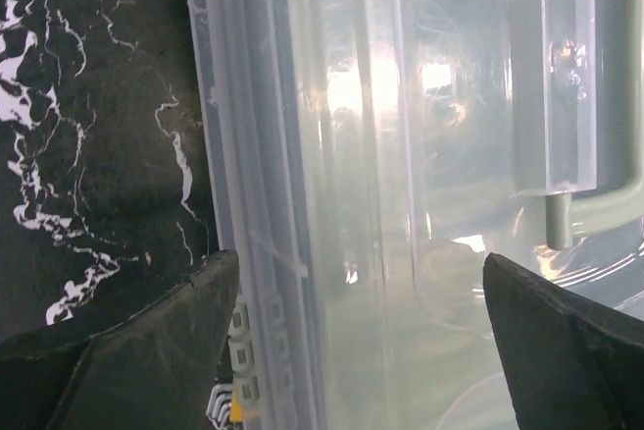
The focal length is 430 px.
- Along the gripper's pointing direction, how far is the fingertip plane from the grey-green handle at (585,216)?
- Around 0.017m to go.
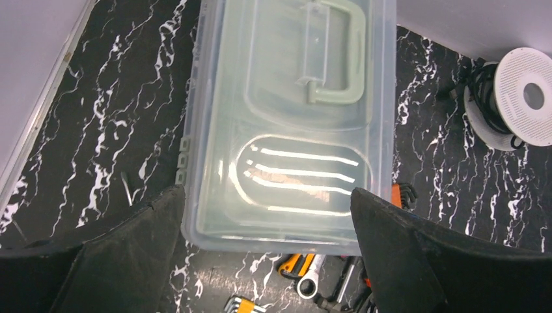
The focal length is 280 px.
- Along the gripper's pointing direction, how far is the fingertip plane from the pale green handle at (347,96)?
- Around 0.141m to go.
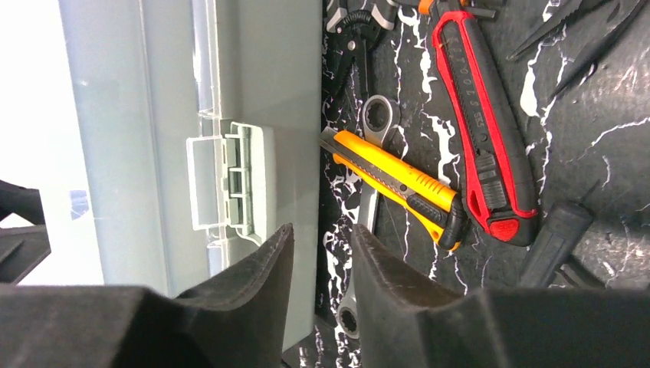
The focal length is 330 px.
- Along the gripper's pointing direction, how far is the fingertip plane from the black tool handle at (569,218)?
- Around 0.014m to go.
